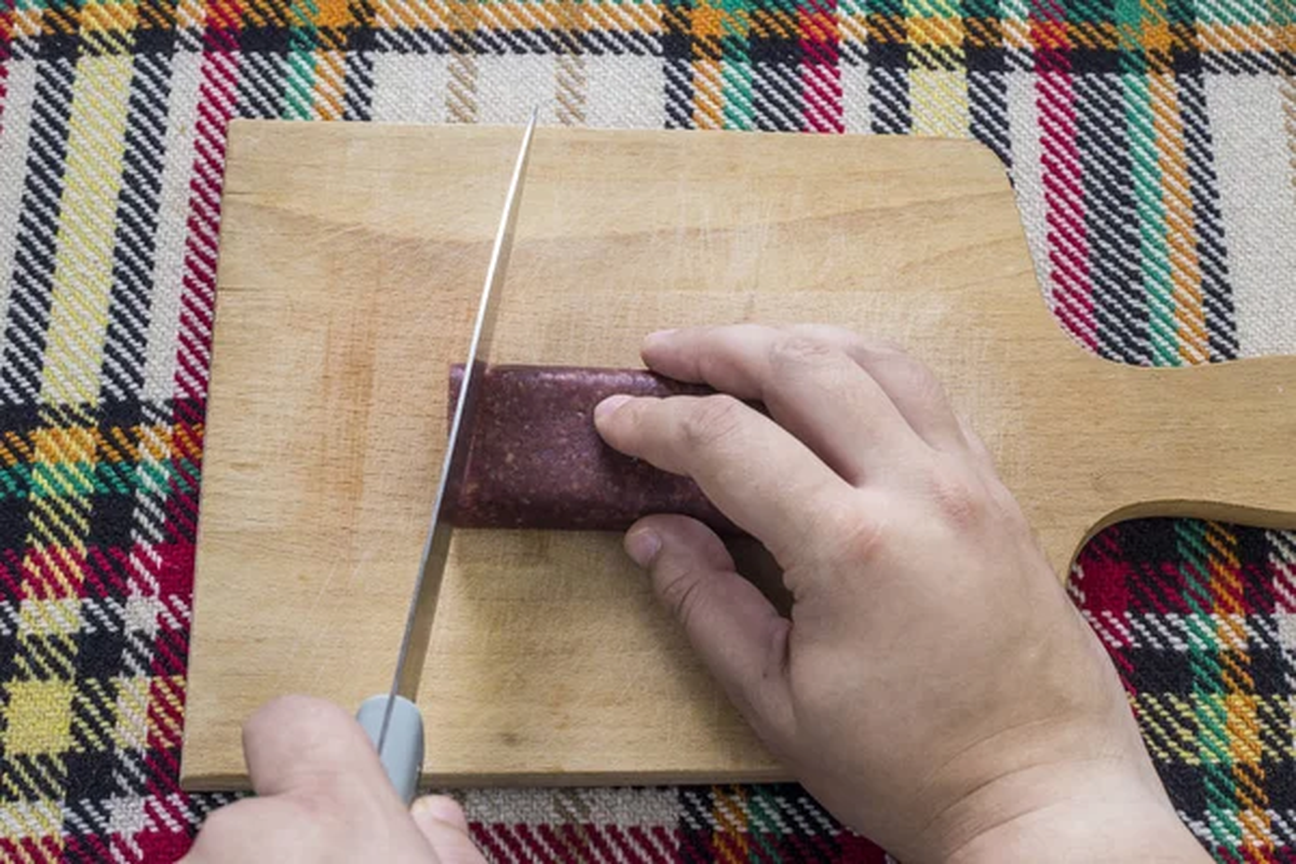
Question: need width of the cured sausage at (x=564, y=454)
Answer in m. Digits only.
Answer: 0.045

Question: Estimate depth: the knife. Answer in m. Digits only.
Answer: 0.475

Question: Depth to the cured sausage at (x=564, y=454), please. Answer in m. Digits only.
Answer: 0.521

